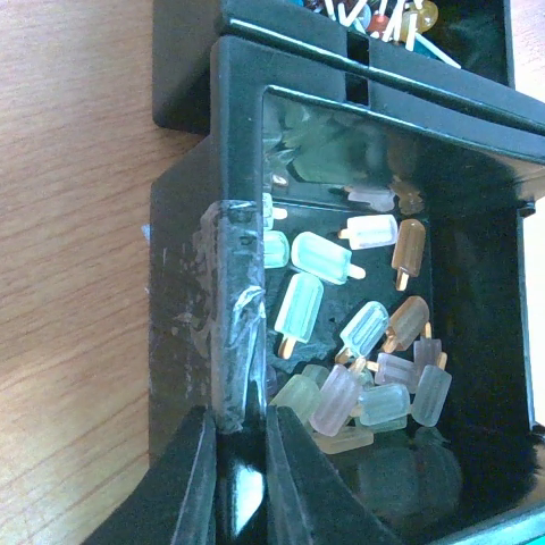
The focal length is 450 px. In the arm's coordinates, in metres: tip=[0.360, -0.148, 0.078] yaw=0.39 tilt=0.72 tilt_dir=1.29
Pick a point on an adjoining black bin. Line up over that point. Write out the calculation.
Adjoining black bin: at (471, 31)
Spot straight below the gripper: (242, 434)
Gap right in the picture ~ 0.142 m
Gap up in the picture ~ 0.162 m
Picture right, in the arm's axes = (cos(yaw), sin(yaw)) = (cos(0.39), sin(0.39)) = (0.925, 0.380)
Picture up, in the arm's axes = (-sin(yaw), cos(yaw)) = (-0.380, 0.925)
Move = gap right * picture right + gap up * picture up = 0.142 * (0.925, 0.380) + 0.162 * (-0.380, 0.925) = (0.070, 0.204) m
Target = tip + move = (0.360, -0.148) + (0.070, 0.204) = (0.430, 0.056) m
Distance to move = sqrt(0.070**2 + 0.204**2) = 0.216 m
Lined up before the move (within 0.02 m)? 0.216 >= 0.02, so no
